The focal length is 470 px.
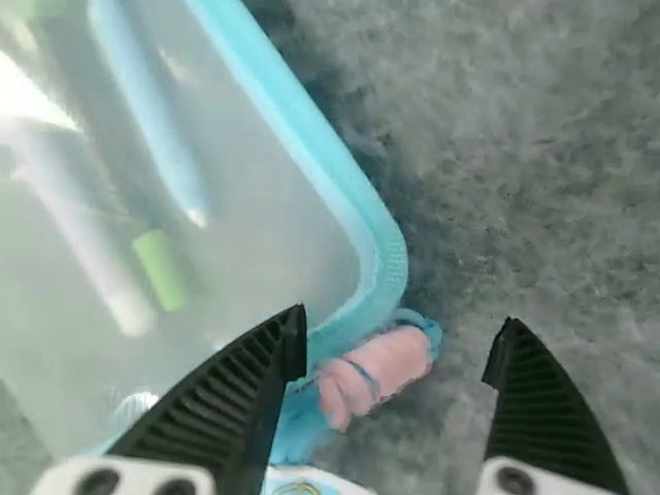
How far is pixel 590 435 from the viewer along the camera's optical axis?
8.7 cm

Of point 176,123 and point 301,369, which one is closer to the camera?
point 301,369

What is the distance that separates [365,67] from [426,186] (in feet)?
0.160

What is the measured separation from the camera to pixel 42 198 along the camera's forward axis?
0.218 meters

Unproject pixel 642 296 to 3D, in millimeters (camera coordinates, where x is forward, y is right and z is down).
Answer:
(156, 106, 18)

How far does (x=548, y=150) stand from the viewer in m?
0.159

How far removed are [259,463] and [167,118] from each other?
0.497 ft

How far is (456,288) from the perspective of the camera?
0.171m

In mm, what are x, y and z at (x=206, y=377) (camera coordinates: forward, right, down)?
(98, -25, 28)

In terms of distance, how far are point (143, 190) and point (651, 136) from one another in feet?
0.633

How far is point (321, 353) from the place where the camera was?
15.7 cm

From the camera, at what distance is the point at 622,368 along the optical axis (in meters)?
0.160

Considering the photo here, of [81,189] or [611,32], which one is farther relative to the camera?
[81,189]

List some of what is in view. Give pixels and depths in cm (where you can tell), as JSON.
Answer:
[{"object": "pouch", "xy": [258, 187]}, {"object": "grey mat", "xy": [536, 155], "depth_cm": 16.0}]

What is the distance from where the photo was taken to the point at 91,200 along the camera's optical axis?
0.696 ft

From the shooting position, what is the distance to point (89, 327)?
223mm

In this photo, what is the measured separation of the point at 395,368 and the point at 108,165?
0.152 m
